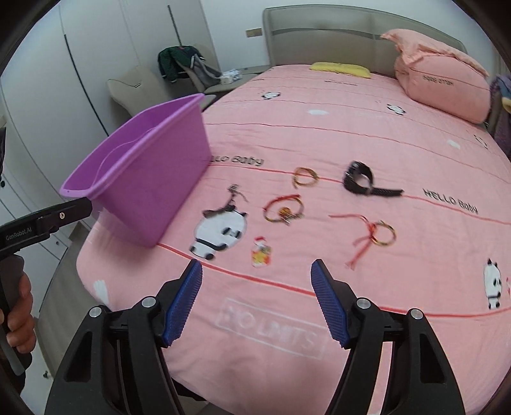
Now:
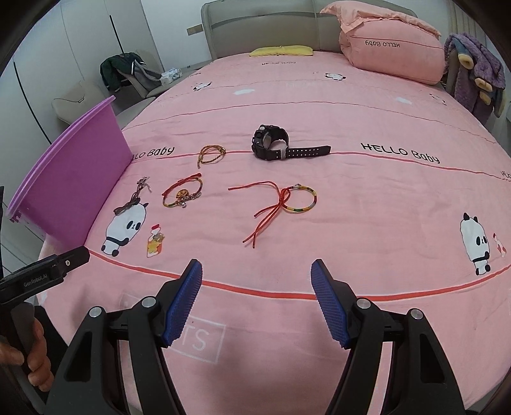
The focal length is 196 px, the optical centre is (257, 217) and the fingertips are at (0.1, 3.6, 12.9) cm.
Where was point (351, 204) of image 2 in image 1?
[417, 243]
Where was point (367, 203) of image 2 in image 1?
[427, 244]
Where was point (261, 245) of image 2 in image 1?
[358, 269]
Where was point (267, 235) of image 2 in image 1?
[362, 261]
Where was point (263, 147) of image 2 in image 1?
[356, 183]
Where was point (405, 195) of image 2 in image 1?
[451, 240]
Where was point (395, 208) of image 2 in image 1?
[444, 250]
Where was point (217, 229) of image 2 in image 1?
[322, 250]
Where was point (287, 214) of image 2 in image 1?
[375, 245]
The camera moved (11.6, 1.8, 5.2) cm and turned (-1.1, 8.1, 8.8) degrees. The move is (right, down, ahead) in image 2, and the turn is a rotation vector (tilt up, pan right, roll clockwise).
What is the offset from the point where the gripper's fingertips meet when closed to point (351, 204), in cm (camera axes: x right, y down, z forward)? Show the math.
Match in image 1: (417, 243)
Lens distortion: too large to triangulate
Depth ≈ 23.6 cm
Right of the camera ≈ 12.4 cm
Down from the camera ≈ -1.7 cm
Offset = (right, down, depth) - fingertips = (12.4, -1.7, 23.6) - (0.1, 3.6, 12.9) = (12.3, -5.3, 10.7) cm
Between the fingers? no
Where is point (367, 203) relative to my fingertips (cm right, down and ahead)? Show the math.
Match in image 1: (427, 244)
Lens distortion: too large to triangulate
Depth ≈ 23.4 cm
Right of the camera ≈ 14.8 cm
Down from the camera ≈ -1.9 cm
Offset = (right, down, depth) - fingertips = (14.8, -1.9, 23.4) - (0.1, 3.6, 12.9) = (14.7, -5.5, 10.5) cm
Between the fingers? no
